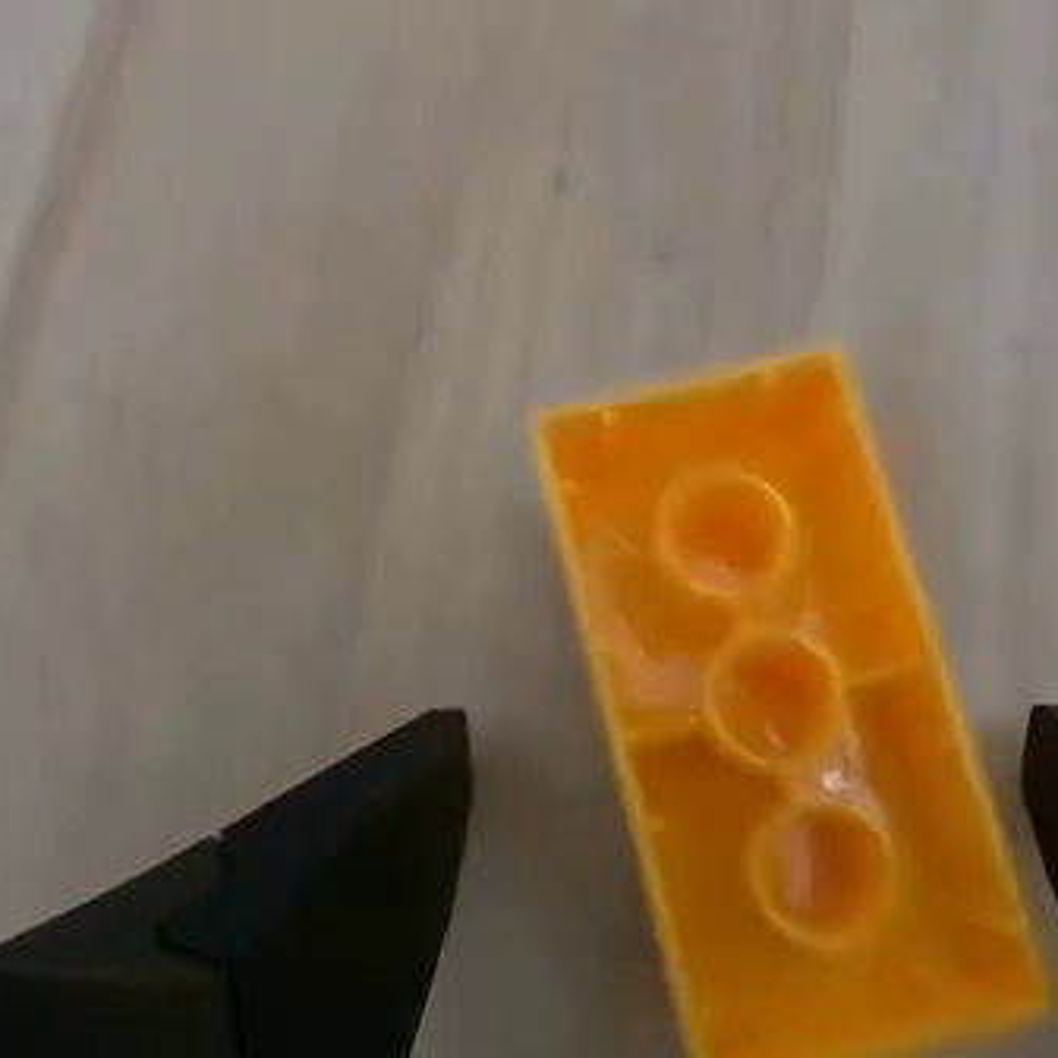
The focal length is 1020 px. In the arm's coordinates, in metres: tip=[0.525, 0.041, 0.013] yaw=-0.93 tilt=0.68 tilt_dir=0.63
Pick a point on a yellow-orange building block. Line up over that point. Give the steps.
Yellow-orange building block: pixel (782, 725)
Spot straight below the gripper: (738, 745)
Error right in the picture ≈ 0.002 m
Error up in the picture ≈ 0.000 m
Picture right, in the arm's axes = (cos(yaw), sin(yaw)) = (cos(-0.93), sin(-0.93)) = (0.598, -0.802)
Picture up, in the arm's axes = (-sin(yaw), cos(yaw)) = (0.802, 0.598)
Move = error right × picture right + error up × picture up = 0.002 × (0.598, -0.802) + 0.000 × (0.802, 0.598) = (0.001, -0.002) m
Goal = tip + move = (0.525, 0.041) + (0.001, -0.002) = (0.526, 0.039) m
Length of the move = √(0.001² + (-0.002)²) = 0.002 m
Already lined up (within 0.02 m)? 0.002 < 0.02, so yes
